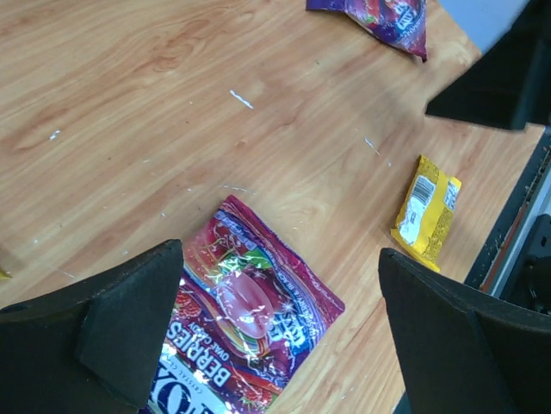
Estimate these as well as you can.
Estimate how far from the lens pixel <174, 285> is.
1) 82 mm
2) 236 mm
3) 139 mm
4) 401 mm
3) 139 mm
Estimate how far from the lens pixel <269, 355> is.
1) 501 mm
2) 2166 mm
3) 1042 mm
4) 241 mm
4) 241 mm
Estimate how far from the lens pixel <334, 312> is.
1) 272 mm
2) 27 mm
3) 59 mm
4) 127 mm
1) 272 mm
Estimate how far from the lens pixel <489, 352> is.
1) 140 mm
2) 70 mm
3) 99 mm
2) 70 mm
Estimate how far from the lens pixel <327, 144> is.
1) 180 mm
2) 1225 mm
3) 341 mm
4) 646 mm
3) 341 mm
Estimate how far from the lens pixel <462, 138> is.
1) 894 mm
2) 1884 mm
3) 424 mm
3) 424 mm
